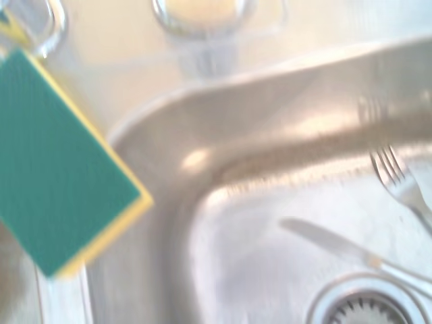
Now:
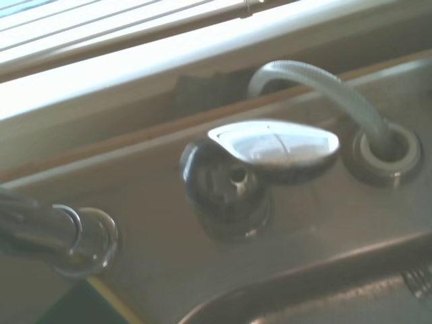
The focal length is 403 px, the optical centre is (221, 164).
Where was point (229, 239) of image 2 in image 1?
[184, 32]
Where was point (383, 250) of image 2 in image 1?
[347, 56]
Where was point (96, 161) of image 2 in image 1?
out of view
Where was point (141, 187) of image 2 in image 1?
out of view
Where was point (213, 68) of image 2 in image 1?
out of view
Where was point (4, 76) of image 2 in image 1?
out of view
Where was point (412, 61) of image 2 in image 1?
out of view
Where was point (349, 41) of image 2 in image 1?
out of view
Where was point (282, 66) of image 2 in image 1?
out of view
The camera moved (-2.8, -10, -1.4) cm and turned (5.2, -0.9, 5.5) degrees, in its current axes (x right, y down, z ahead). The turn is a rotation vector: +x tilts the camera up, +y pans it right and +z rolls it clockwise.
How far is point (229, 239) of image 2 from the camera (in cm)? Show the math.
In image 1: (184, 32)
Lens distortion: small
Corrected for the turn = (184, 32) rotated by (-5.2, 0.9, -5.5) degrees = (181, 75)
Shift in y = 75 - 239 = -164 px
Pixels from centre = 75 - 164 = -89 px
Depth = (focal length * move down - pixels from centre * move ahead) / shift = (403 * (-10) - (-89) * (-1.4)) / (-164) = (-4030 - 124.6) / (-164) = -4154.6 / (-164) = 25.3 cm
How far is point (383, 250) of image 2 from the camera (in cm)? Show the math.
In image 1: (347, 56)
Lens distortion: small
Corrected for the turn = (347, 56) rotated by (-5.2, 0.9, -5.5) degrees = (342, 82)
Shift in y = 82 - 250 = -168 px
Pixels from centre = 82 - 164 = -82 px
Depth = (focal length * move down - pixels from centre * move ahead) / shift = (403 * (-10) - (-82) * (-1.4)) / (-168) = (-4030 - 114.8) / (-168) = -4144.8 / (-168) = 24.7 cm
